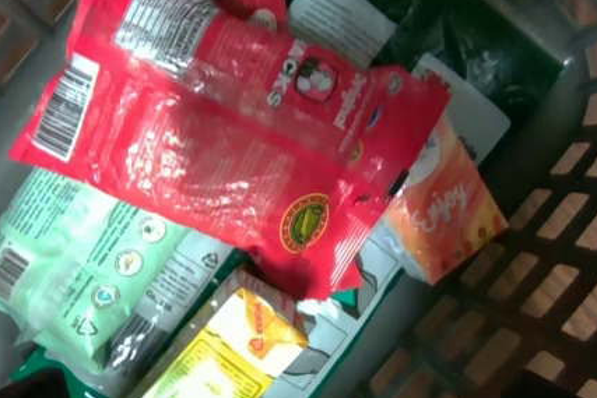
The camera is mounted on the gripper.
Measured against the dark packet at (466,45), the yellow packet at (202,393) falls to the left in the image.
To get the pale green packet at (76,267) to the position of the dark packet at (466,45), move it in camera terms 19.3 centimetres right, 11.4 centimetres up and 2.0 centimetres forward.
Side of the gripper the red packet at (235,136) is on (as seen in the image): left
